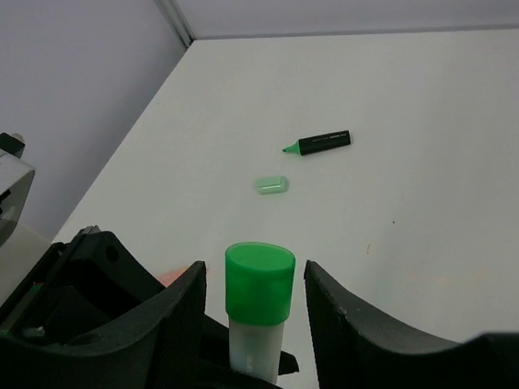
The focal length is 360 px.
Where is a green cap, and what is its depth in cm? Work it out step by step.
Position in the image: (259, 268)
Opposite edges: (260, 243), (260, 325)
Size in the image = 325 - 243 = 82 px
Real size ≈ 3.3 cm
Depth = focal length × real size / size in the image = 360 × 3.3 / 82 = 14.5 cm
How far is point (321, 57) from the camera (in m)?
0.639
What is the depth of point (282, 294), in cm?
14.3
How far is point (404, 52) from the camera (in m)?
0.577
